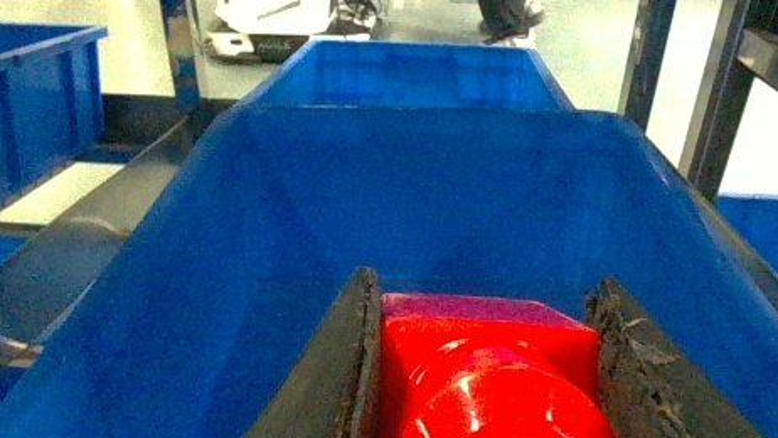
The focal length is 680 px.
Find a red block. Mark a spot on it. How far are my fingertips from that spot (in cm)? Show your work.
Where the fingertips would meet: at (474, 304), depth ≈ 10.1 cm
Red block: at (489, 430), depth ≈ 7.0 cm
Ahead = object depth − fingertip depth = 7.0 − 10.1 = -3.1 cm
Right of the fingertips ≈ -0.1 cm
Down from the fingertips ≈ 0.6 cm
Straight-line distance = √(ahead² + right² + down²) = √((-3.1)² + (-0.1)² + 0.6²) = 3.2 cm
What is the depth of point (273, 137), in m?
0.550
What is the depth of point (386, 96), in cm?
99.7
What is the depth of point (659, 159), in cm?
48.8
